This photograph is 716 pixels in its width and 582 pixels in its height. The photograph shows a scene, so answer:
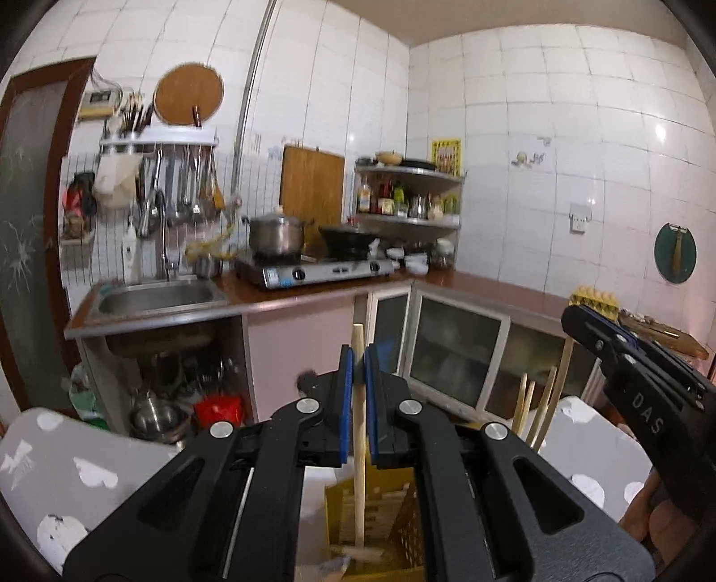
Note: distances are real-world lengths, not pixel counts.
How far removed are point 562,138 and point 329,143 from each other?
149.0 cm

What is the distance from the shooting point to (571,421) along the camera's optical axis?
345 millimetres

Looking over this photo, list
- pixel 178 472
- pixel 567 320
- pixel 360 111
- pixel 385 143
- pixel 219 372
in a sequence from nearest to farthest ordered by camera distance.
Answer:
pixel 178 472 < pixel 567 320 < pixel 219 372 < pixel 360 111 < pixel 385 143

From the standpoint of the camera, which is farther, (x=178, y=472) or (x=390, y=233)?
(x=390, y=233)

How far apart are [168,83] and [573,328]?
1.58 meters

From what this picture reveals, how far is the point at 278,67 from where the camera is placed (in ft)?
3.87

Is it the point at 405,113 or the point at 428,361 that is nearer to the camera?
the point at 428,361

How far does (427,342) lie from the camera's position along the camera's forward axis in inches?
57.79

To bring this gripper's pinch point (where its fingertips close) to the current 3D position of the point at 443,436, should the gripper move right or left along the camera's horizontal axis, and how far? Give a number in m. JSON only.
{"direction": "right", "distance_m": 0.023}

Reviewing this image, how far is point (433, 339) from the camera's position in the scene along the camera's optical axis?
56.51 inches

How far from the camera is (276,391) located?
105.7cm

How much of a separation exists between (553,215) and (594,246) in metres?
0.32

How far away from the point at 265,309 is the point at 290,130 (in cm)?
107.6

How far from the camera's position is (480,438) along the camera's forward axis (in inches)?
2.49

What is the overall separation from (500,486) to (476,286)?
4.962ft

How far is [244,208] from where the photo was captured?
1309mm

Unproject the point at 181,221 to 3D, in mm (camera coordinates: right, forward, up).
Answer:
(-777, 1021, 281)

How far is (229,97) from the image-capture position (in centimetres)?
107.0

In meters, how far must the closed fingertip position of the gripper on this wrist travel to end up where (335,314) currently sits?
1.08

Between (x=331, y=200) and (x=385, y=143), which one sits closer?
(x=331, y=200)

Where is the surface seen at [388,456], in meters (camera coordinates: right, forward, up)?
(0.008, 0.064, -0.046)

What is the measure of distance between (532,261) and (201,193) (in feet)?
6.14

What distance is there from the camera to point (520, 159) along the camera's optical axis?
1411 millimetres

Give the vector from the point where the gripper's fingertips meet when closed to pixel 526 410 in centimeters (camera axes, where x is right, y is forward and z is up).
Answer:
(13.3, 4.2, -6.4)

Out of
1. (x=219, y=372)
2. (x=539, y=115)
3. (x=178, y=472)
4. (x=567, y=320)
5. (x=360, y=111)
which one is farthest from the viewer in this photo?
(x=360, y=111)

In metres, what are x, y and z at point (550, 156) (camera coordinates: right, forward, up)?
(1.180, 1.259, 0.790)

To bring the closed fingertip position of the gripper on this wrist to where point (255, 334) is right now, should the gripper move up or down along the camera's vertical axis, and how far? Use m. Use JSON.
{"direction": "down", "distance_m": 0.139}
